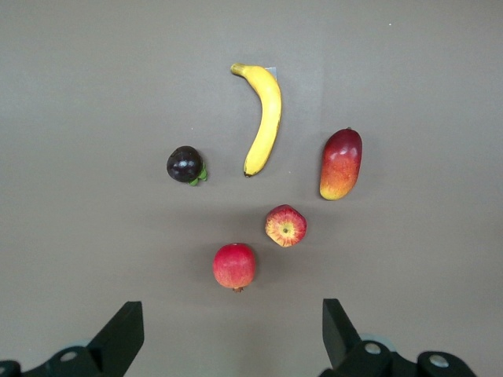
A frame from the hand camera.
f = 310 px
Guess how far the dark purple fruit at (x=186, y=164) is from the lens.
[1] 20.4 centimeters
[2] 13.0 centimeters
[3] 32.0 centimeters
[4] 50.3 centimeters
4

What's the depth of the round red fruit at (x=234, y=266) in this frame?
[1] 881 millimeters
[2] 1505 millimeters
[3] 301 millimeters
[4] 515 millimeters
4

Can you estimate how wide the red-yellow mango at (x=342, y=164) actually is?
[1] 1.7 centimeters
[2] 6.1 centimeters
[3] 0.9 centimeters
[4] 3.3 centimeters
2

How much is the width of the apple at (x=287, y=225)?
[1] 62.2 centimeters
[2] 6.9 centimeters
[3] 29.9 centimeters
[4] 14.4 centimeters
2

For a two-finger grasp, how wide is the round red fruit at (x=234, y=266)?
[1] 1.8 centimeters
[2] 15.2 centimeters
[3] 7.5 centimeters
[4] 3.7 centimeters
3

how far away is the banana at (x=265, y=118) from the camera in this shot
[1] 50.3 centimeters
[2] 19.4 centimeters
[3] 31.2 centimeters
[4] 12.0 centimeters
1

